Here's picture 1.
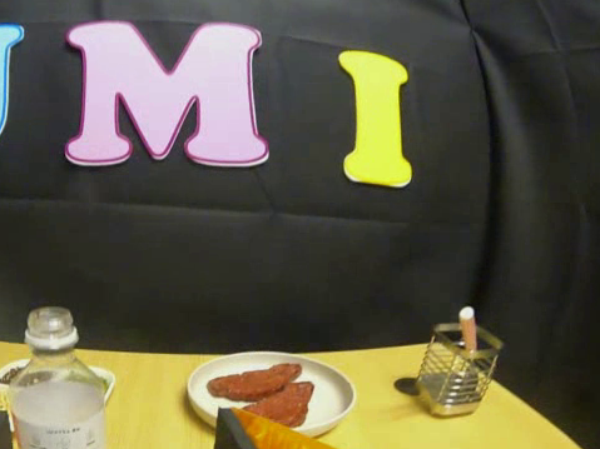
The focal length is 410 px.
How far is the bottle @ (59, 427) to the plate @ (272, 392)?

About 31.1 centimetres apart.

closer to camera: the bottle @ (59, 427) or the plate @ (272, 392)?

The bottle sits closer.

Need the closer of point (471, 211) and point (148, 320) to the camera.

The closer one is point (148, 320).

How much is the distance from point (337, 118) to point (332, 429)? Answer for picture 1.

~56.3 centimetres

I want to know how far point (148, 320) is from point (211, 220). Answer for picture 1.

It's about 21.8 centimetres.

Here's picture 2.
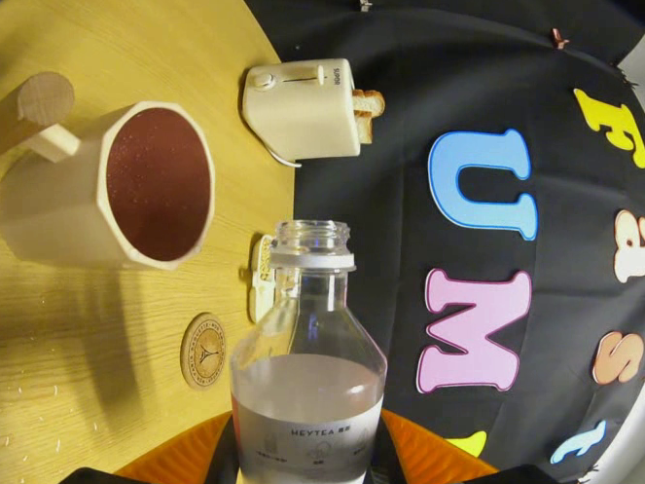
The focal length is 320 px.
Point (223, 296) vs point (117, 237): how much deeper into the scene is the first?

Looks like 27.2 centimetres.

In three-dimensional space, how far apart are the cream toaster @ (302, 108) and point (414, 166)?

Looks like 43.1 centimetres.

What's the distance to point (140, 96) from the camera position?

It's about 22.0 centimetres away.

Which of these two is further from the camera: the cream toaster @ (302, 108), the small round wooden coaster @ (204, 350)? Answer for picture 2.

I'd go with the cream toaster.

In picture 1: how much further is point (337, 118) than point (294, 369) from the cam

Something like 23.1 centimetres.

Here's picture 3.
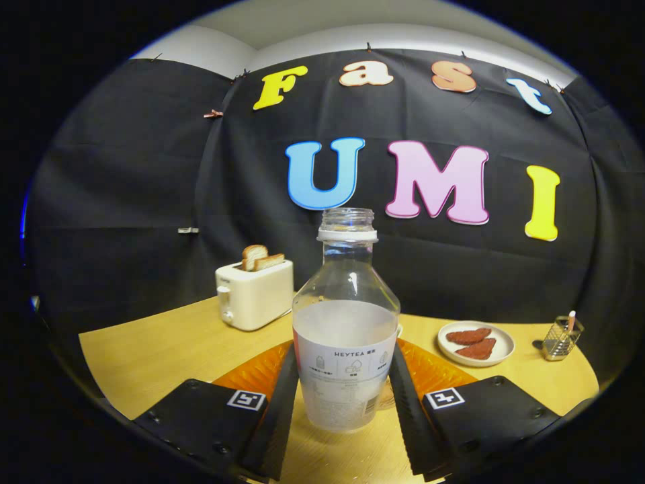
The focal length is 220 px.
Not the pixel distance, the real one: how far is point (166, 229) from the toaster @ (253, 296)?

They're about 84.5 centimetres apart.

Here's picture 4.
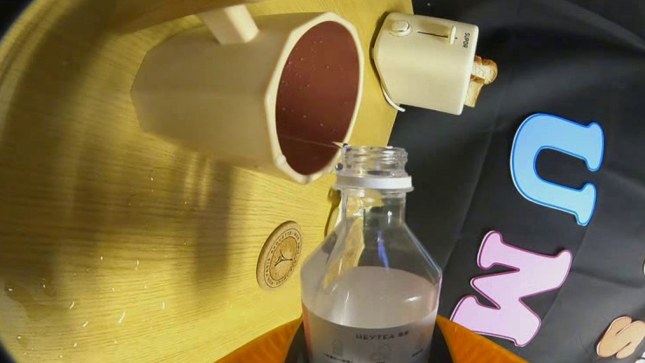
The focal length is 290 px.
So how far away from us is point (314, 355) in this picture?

It's 10.3 centimetres away.

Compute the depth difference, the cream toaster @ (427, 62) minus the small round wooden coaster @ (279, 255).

Around 6.3 centimetres deeper.

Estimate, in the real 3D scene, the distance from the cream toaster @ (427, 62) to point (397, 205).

Somewhere around 36.3 centimetres.

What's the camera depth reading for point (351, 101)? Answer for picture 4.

14.2 centimetres from the camera.

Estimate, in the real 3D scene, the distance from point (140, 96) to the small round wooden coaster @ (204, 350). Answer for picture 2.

My estimate is 28.9 centimetres.

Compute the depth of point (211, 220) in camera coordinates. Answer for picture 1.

65.2 centimetres.

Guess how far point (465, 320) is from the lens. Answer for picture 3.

57.8 centimetres, roughly.

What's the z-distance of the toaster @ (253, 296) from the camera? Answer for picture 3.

Close to 48.6 centimetres.

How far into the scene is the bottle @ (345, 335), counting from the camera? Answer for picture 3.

Somewhere near 9.2 centimetres.

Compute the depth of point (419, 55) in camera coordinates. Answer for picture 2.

I'd estimate 78.7 centimetres.

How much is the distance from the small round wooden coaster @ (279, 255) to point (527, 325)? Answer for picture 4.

Somewhere around 74.9 centimetres.

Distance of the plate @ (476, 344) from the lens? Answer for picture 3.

Maybe 34.4 centimetres.

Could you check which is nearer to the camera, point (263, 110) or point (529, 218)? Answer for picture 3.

Should be point (529, 218).

